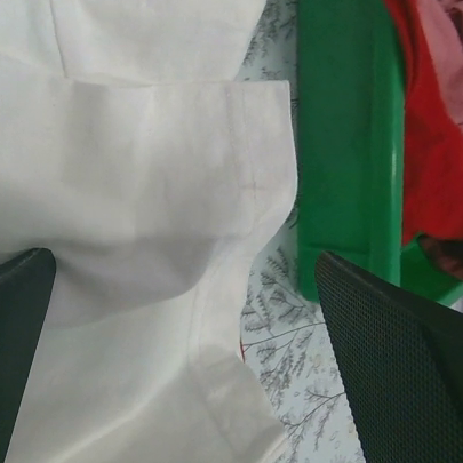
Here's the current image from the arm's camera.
Query: How much more forward travel do the fingers need to be level with the green tray @ (349, 52) (metres)?
Result: 0.119
Query: Horizontal alignment with the green tray @ (349, 52) requires moving which way, left or right?
Result: right
